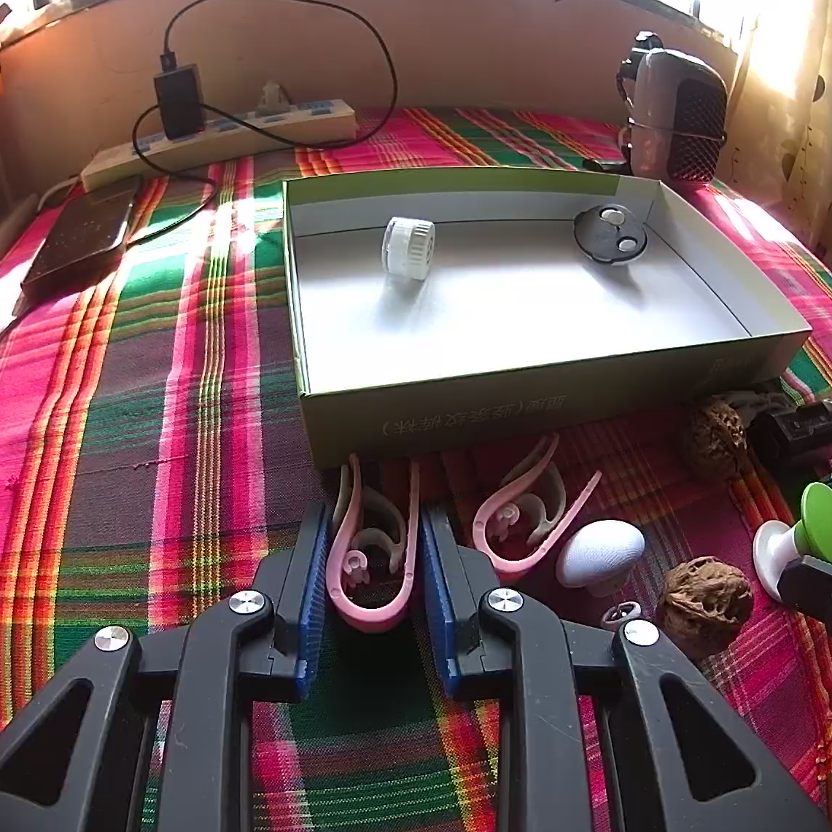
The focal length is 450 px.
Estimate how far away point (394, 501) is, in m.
0.131
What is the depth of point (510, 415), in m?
0.134
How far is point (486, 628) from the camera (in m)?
0.074
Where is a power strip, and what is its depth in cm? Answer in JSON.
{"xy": [227, 139], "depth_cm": 32.3}
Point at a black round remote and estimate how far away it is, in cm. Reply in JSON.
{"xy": [612, 235], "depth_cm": 20.5}
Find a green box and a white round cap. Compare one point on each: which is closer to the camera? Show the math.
Green box: pixel (518, 387), depth ≈ 12.4 cm
White round cap: pixel (409, 246), depth ≈ 18.2 cm
Depths: 12.4 < 18.2
Closer to the camera: green box
